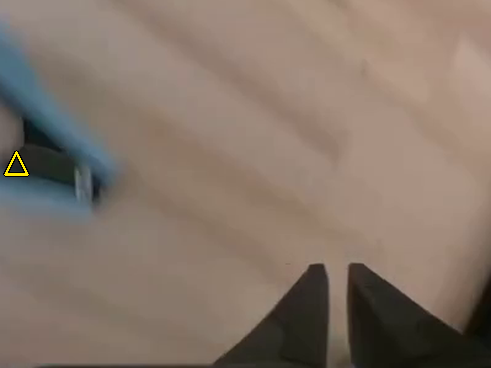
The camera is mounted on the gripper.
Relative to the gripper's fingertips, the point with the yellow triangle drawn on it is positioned 9 cm to the left, 3 cm up and 2 cm forward.
